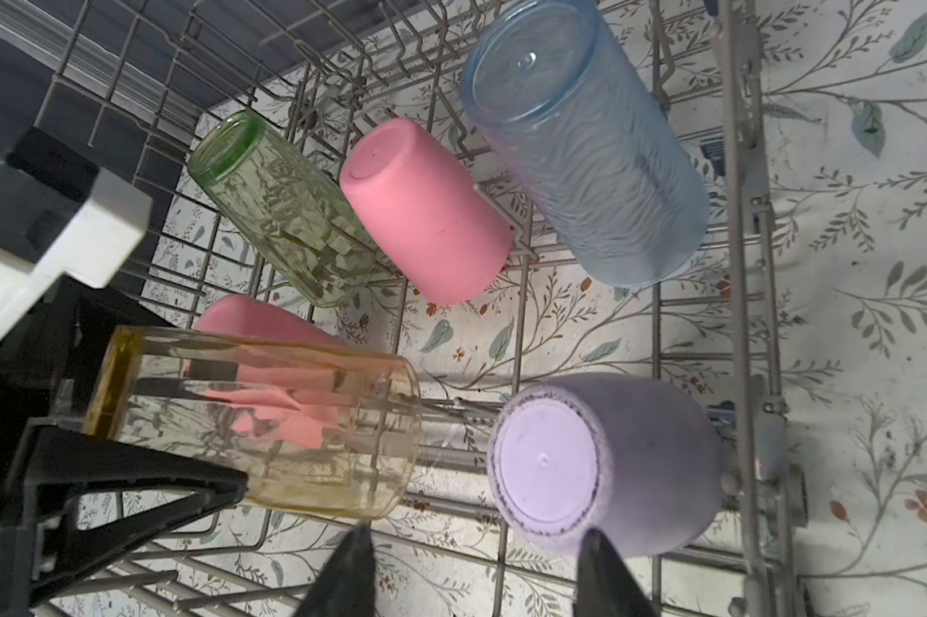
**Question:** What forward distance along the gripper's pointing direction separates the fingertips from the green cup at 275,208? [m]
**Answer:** roughly 0.289 m

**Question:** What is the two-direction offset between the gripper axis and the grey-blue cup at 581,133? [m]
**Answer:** right 0.046 m, up 0.030 m

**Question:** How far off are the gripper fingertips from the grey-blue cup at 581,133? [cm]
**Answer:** roughly 16.1 cm

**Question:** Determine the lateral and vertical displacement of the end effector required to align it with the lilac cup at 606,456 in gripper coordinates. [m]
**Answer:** right 0.047 m, down 0.053 m

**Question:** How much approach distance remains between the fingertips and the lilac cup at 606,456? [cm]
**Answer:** roughly 7.1 cm

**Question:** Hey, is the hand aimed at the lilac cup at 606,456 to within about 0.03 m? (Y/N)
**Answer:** N

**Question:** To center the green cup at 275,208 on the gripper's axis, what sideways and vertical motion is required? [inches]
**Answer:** left 5.3 in, down 2.3 in

